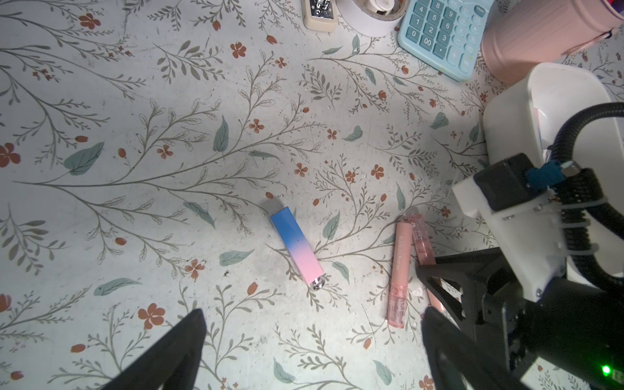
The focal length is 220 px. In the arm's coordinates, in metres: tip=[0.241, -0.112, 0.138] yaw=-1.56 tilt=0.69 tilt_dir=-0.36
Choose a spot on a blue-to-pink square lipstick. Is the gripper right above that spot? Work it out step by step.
Blue-to-pink square lipstick: at (296, 248)
Where the gripper would land: (275, 272)
Error right in the picture ≈ 0.016 m
Error up in the picture ≈ 0.022 m
Picture right, in the arm's axes = (cos(yaw), sin(yaw)) = (cos(-1.56), sin(-1.56)) = (0.011, -1.000)
Picture up, in the arm's axes = (-sin(yaw), cos(yaw)) = (1.000, 0.011)
Move = error right * picture right + error up * picture up = 0.016 * (0.011, -1.000) + 0.022 * (1.000, 0.011) = (0.022, -0.016) m
New position = tip + move = (0.241, -0.112) + (0.022, -0.016) = (0.263, -0.128) m
Length of the move = sqrt(0.022^2 + (-0.016)^2) = 0.027 m
Lined up (within 0.02 m)? 0.027 >= 0.02, so no
